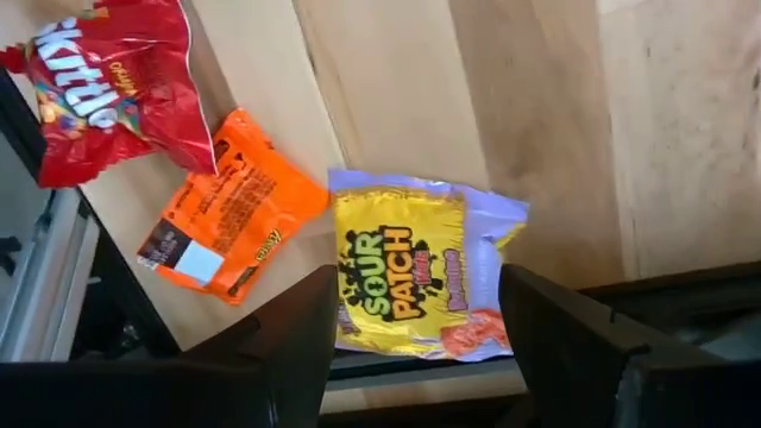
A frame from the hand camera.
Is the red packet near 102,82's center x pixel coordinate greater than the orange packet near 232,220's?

no

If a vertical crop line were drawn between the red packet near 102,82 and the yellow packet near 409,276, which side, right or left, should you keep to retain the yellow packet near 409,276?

right

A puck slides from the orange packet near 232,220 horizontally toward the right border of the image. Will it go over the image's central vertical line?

yes

